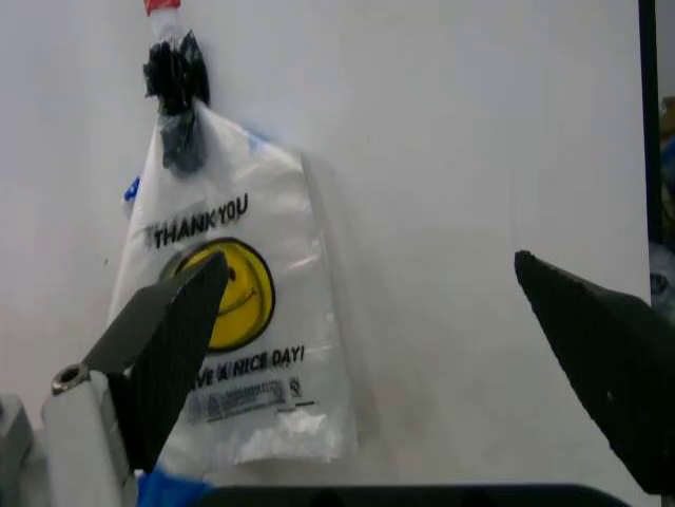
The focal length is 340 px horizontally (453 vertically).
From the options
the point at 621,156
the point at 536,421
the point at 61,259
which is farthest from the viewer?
the point at 61,259

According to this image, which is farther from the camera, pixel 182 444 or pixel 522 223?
pixel 182 444

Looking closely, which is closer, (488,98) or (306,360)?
(488,98)

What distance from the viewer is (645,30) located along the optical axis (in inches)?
12.46

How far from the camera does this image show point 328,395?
17.08 inches

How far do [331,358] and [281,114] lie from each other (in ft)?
0.78

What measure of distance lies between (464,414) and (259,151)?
36.0cm

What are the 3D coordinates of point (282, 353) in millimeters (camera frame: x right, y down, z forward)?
(-69, 95, 455)

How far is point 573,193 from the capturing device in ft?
1.17

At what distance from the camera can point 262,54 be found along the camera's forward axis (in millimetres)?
422

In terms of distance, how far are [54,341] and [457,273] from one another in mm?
742

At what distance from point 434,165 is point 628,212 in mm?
198

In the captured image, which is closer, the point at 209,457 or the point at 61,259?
the point at 209,457

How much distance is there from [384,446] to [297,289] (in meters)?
0.21

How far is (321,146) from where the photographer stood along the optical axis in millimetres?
423

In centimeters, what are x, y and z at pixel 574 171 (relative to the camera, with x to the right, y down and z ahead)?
(25.0, -6.7, 35.2)

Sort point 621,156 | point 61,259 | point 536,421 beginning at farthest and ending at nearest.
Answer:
point 61,259 > point 536,421 > point 621,156

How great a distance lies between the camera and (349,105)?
1.325ft

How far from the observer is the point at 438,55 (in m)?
0.37

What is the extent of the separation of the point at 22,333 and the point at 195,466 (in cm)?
48.6

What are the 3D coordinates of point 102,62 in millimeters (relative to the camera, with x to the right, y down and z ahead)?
(-339, -214, 495)

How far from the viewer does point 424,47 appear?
0.37 metres

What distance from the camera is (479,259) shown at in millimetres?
397
